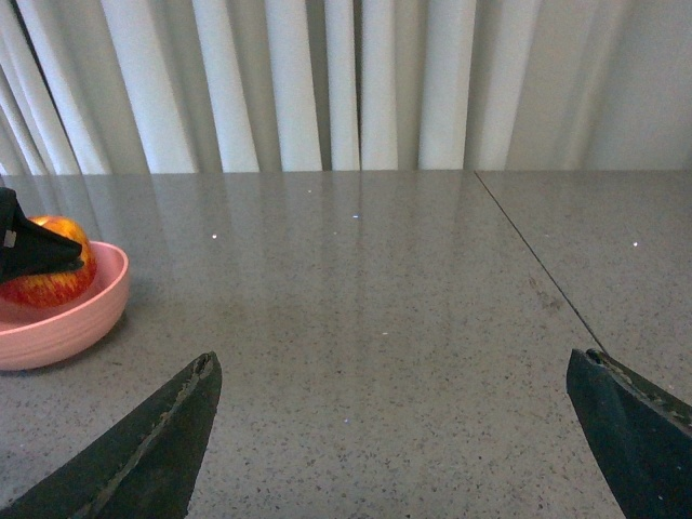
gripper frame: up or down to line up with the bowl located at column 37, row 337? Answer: To aim directly at the bowl located at column 37, row 337, the end effector must shift, in its own frame, down.
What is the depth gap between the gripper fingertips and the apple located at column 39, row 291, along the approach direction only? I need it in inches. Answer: Looks like 7.7 in.
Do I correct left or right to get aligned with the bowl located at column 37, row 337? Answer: Looks like left.
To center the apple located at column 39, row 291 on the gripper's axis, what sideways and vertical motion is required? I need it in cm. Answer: The gripper should go 24.4 cm to the left and 11.2 cm down.
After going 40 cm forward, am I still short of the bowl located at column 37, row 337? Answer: no
